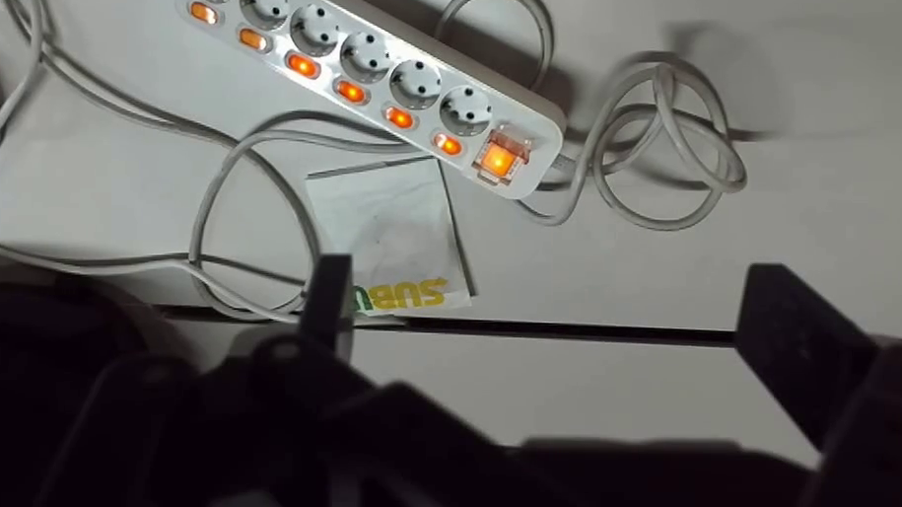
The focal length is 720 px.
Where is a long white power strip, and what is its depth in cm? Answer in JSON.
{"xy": [273, 11], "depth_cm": 55.2}
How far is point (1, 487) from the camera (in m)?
0.602
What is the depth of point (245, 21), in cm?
54.4
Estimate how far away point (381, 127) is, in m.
0.615
